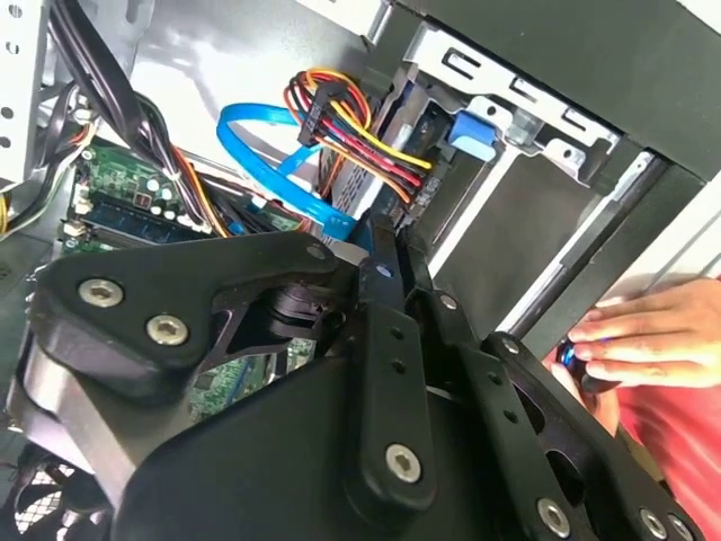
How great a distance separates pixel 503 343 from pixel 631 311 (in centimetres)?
35.8

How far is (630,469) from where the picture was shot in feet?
0.290

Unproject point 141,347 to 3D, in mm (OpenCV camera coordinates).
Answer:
(-31, 11, 64)

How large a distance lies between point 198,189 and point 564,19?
19.7 centimetres

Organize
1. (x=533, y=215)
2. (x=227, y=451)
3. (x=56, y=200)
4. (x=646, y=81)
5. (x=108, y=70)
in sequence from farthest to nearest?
(x=56, y=200) → (x=533, y=215) → (x=108, y=70) → (x=646, y=81) → (x=227, y=451)

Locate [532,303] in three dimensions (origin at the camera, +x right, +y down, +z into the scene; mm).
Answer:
(75, 15, 192)

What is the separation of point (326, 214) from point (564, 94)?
0.085 meters

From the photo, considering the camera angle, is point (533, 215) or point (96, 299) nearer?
point (96, 299)

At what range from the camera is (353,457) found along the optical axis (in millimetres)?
62

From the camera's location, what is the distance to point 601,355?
39.4 cm

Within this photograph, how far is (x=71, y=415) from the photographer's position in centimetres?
6.6

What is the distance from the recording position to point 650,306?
40.5 cm

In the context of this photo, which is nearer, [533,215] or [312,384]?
[312,384]

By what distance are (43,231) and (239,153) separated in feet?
0.824

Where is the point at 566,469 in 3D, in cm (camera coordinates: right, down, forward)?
(4.5, 4.3, 9.6)

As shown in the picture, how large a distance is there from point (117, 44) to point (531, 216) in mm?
223

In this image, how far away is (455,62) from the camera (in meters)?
0.135

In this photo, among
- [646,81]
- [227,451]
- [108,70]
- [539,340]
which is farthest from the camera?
[539,340]

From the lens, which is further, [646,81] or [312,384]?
[646,81]

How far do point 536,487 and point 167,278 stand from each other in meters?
0.070

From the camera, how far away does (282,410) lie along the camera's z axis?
70 millimetres

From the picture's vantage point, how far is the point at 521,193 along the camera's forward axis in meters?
0.247

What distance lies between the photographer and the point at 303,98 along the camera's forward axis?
0.165 m
